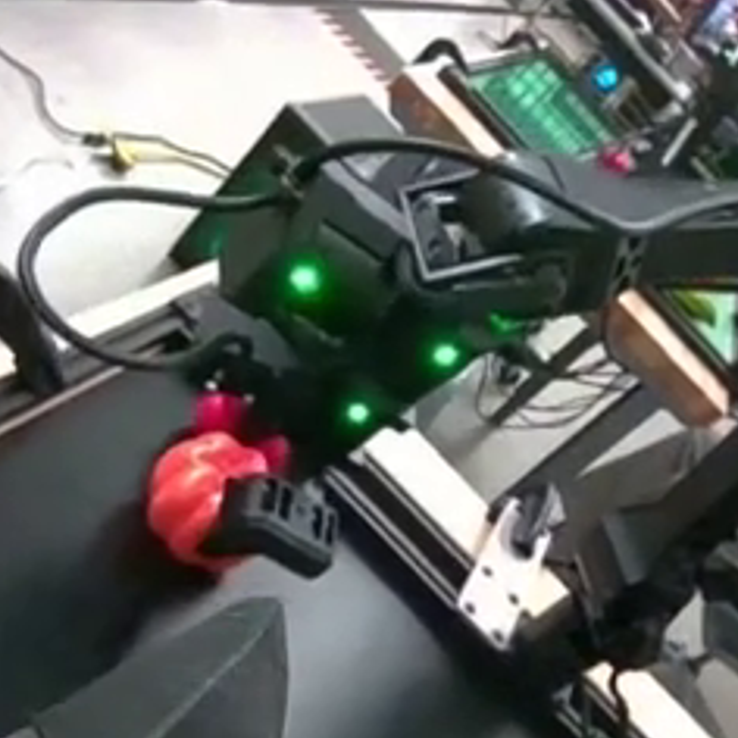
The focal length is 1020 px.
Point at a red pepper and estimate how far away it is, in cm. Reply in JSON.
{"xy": [204, 461], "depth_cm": 55.8}
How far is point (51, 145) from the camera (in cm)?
230.5
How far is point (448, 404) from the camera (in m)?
2.719
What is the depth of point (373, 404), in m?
0.526
